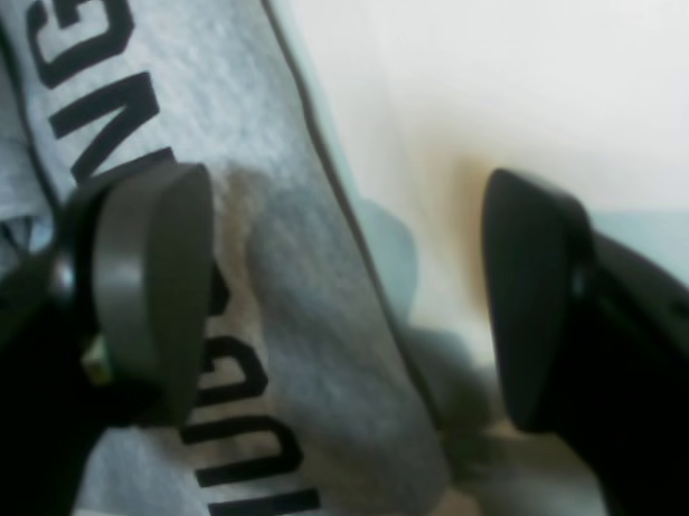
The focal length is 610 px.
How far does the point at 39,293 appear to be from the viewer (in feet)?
0.263

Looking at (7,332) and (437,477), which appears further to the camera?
(437,477)

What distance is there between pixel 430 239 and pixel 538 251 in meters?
0.082

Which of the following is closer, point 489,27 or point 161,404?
point 161,404

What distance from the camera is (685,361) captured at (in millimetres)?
66

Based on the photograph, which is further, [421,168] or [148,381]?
[421,168]

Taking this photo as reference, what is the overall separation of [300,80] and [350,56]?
16mm

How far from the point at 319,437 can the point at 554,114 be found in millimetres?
101

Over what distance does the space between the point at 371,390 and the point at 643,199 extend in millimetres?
81

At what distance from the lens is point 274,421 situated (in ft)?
0.535

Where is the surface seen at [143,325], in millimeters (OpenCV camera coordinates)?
(-27, 9, 83)

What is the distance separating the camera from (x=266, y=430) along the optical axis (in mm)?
164

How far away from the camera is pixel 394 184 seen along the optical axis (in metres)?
0.173

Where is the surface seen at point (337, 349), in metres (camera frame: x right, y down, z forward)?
(-0.002, 0.024, 0.158)

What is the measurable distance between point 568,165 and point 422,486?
3.43 inches

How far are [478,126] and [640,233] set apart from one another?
48mm

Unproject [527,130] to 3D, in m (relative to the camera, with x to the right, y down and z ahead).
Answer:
(0.046, -0.032, 0.154)

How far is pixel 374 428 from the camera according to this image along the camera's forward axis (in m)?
0.157

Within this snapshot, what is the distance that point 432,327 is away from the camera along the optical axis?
6.98 inches

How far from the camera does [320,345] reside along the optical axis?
158 millimetres

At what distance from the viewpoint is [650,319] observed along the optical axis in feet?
0.238
